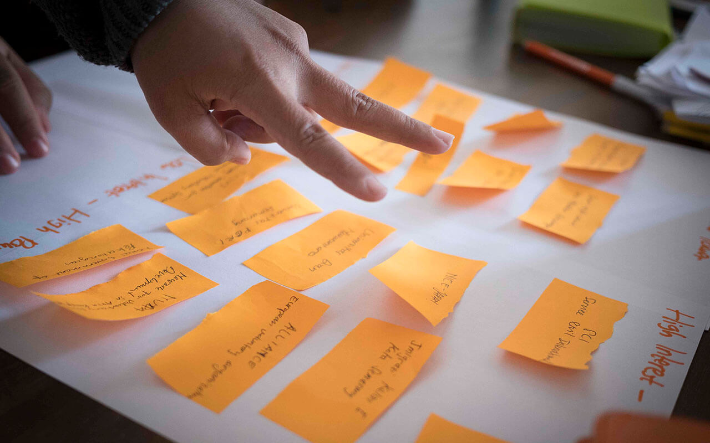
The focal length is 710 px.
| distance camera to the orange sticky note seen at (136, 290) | 35.0 centimetres |
